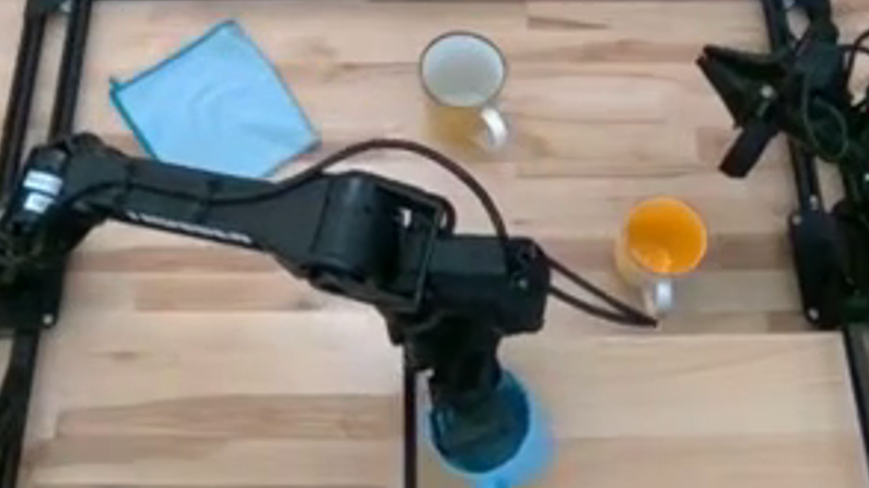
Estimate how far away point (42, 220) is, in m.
0.658
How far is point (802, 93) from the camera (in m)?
0.849
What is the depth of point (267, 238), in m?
0.604
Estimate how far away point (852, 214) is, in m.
0.930
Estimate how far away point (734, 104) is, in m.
0.943
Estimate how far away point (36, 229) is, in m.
0.663
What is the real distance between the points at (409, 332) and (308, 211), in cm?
13.6
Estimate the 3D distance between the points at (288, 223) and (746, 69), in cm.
55.8
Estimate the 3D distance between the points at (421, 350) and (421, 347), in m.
0.005
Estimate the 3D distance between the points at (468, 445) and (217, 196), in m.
0.247
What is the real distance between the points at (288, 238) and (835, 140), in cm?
56.2
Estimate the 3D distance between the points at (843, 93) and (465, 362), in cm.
46.4
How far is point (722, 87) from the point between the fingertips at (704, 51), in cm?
4.2
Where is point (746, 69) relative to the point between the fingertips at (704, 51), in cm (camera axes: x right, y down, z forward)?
4.1, 1.8, -0.3
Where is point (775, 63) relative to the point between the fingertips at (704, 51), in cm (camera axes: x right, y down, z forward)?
6.1, 1.4, -3.1
